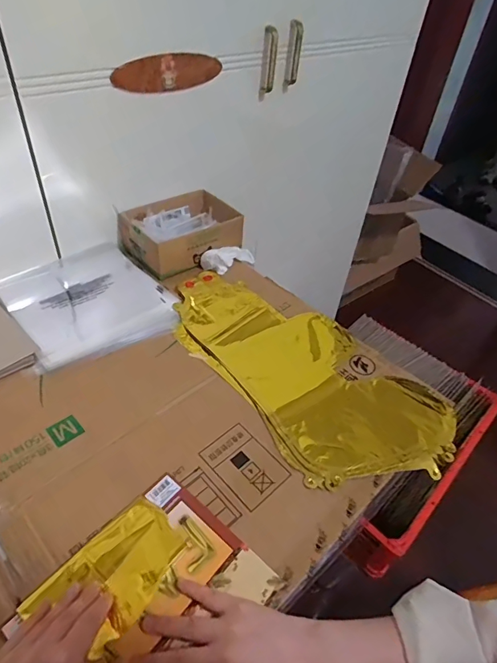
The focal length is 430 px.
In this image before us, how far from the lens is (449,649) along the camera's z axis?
0.356m

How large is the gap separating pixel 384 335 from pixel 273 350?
521 millimetres

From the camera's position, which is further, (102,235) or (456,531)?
(456,531)

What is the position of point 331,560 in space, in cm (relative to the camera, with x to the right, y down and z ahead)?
(8.5, 23.5, 44.3)

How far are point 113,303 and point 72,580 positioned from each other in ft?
1.652

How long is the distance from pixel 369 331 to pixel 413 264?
4.328 feet

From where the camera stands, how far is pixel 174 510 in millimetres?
447

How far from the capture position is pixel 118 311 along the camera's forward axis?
2.647ft

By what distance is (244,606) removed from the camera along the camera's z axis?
0.371 m

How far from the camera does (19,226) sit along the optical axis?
2.194 feet

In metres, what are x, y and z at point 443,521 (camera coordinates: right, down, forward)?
(0.616, 0.600, 1.361)

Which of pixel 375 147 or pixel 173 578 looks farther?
pixel 375 147

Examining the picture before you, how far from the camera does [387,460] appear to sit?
0.522m

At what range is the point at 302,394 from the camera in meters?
0.580

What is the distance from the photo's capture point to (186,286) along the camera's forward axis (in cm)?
70.4

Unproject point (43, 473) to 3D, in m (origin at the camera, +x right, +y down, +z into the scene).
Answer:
(-0.222, 0.154, 0.467)

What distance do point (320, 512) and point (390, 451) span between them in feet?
0.414

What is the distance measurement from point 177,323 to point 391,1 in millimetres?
843

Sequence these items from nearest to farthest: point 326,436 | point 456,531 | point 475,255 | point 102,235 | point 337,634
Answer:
point 337,634
point 326,436
point 102,235
point 456,531
point 475,255

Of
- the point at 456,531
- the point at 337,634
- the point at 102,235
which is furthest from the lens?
the point at 456,531

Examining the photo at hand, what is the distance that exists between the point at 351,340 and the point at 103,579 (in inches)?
17.75

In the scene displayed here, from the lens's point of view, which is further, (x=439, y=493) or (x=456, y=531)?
(x=456, y=531)

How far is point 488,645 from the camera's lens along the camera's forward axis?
1.171 ft
